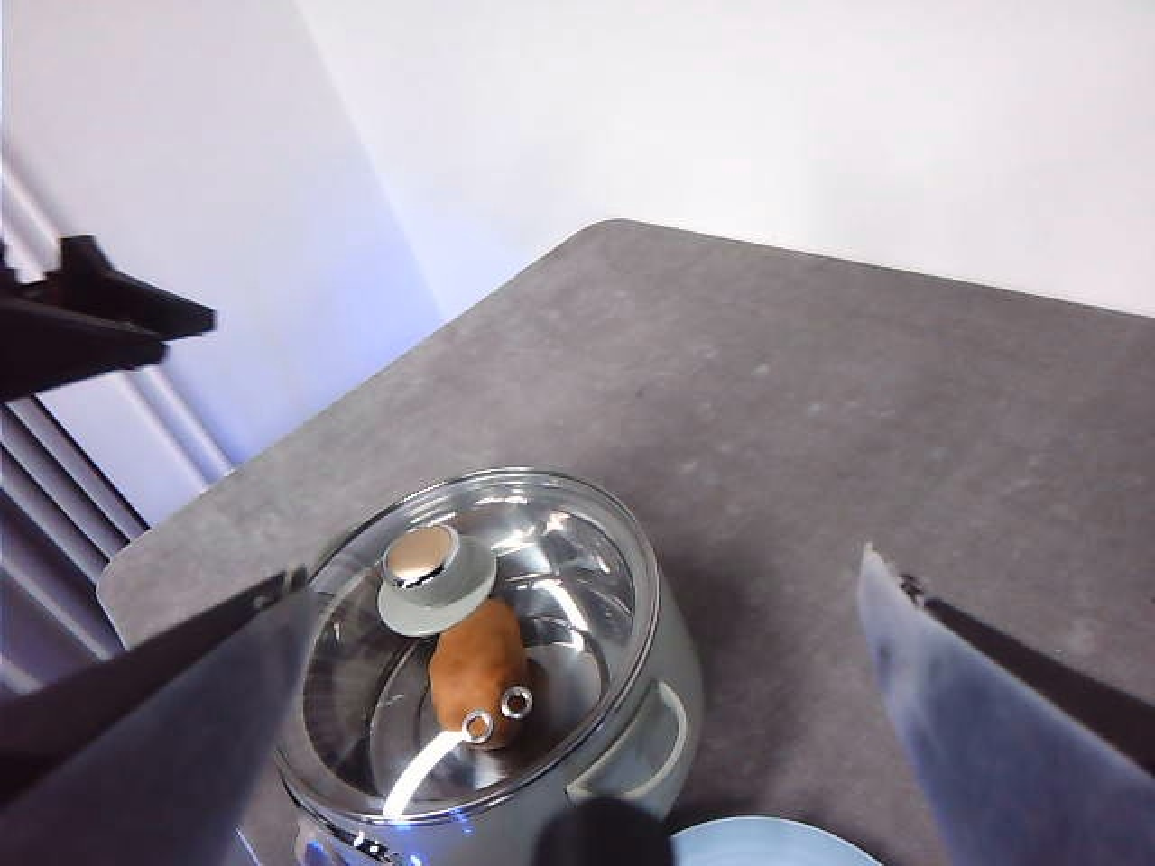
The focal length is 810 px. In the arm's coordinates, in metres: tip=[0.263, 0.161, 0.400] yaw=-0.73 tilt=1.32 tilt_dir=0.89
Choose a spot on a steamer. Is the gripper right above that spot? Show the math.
Steamer: at (623, 724)
Spot straight below the gripper: below the picture
Error right in the picture ≈ -0.035 m
Error up in the picture ≈ 0.153 m
Picture right, in the arm's axes = (cos(yaw), sin(yaw)) = (cos(-0.73), sin(-0.73)) = (0.745, -0.667)
Picture up, in the arm's axes = (-sin(yaw), cos(yaw)) = (0.667, 0.745)
Move = error right × picture right + error up × picture up = -0.035 × (0.745, -0.667) + 0.153 × (0.667, 0.745) = (0.076, 0.137) m
Target = tip + move = (0.263, 0.161) + (0.076, 0.137) = (0.339, 0.298) m
Length of the move = √(0.076² + 0.137²) = 0.157 m
Lined up (within 0.02 m)? 0.157 ≥ 0.02, so no
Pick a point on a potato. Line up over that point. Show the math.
Potato: at (479, 663)
Spot straight below the gripper: below the picture
Error right in the picture ≈ -0.123 m
Error up in the picture ≈ 0.217 m
Picture right, in the arm's axes = (cos(yaw), sin(yaw)) = (cos(-0.73), sin(-0.73)) = (0.745, -0.667)
Picture up, in the arm's axes = (-sin(yaw), cos(yaw)) = (0.667, 0.745)
Move = error right × picture right + error up × picture up = -0.123 × (0.745, -0.667) + 0.217 × (0.667, 0.745) = (0.053, 0.244) m
Target = tip + move = (0.263, 0.161) + (0.053, 0.244) = (0.316, 0.405) m
Length of the move = √(0.053² + 0.244²) = 0.250 m
Lined up to begin with (within 0.02 m)? 0.250 ≥ 0.02, so no
